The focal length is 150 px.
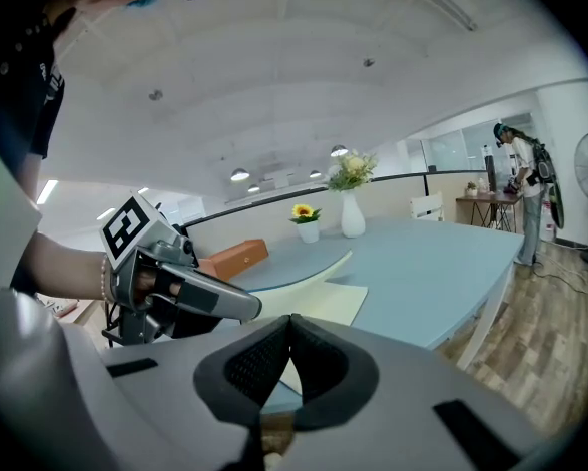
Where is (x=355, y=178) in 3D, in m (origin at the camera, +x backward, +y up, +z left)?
(-0.545, 0.221, -0.236)

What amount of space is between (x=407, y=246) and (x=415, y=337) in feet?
1.097

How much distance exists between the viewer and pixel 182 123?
7.918 feet

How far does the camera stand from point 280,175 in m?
5.517

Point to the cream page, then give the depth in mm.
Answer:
(324, 305), 239 mm

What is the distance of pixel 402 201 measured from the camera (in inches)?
37.75

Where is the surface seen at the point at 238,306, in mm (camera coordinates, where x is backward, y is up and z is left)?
(-123, -63, 49)

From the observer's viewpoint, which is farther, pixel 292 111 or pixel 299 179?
pixel 299 179

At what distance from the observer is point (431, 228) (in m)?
0.469

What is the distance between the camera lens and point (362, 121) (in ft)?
12.089

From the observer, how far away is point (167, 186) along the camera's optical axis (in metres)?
2.970

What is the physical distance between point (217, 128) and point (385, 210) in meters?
4.020

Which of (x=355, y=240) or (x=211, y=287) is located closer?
(x=211, y=287)

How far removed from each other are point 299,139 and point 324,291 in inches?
195.69

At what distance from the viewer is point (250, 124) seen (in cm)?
328.1

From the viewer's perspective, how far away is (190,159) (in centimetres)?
344.7

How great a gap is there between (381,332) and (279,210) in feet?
2.536

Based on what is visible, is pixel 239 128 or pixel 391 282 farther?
pixel 239 128
